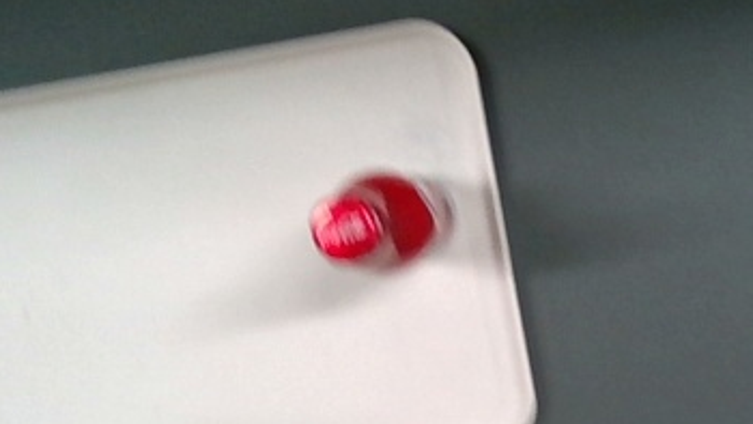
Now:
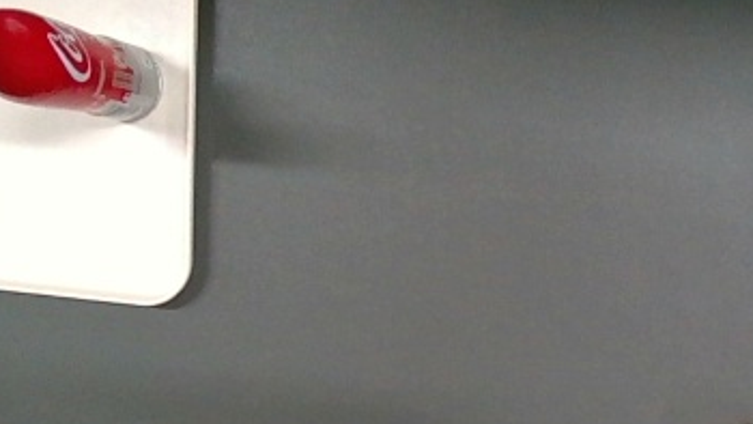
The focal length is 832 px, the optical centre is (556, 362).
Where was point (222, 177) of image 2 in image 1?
[543, 290]
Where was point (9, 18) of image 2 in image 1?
[390, 185]
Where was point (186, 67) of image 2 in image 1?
[483, 182]
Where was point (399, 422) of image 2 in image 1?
out of view
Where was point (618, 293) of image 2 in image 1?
out of view
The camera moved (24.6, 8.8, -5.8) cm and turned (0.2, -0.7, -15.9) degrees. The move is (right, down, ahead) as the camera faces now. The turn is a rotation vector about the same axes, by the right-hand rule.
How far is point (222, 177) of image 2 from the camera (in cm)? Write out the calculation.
In image 1: (543, 290)
Lens distortion: small
Corrected for the turn = (543, 290) rotated by (-0.2, 0.7, 15.9) degrees = (573, 293)
Parallax in x = 573 - 222 = 351 px
Pixels from centre = 573 - 556 = 17 px
Depth = (focal length * move right - pixels from centre * move ahead) / parallax = (832 * 24.6 - 17 * (-5.8)) / 351 = (20467.2 - (-98.6)) / 351 = 20565.8 / 351 = 58.6 cm
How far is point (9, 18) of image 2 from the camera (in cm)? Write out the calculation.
In image 1: (390, 185)
Lens distortion: too large to triangulate
Estimated depth ≈ 43.8 cm
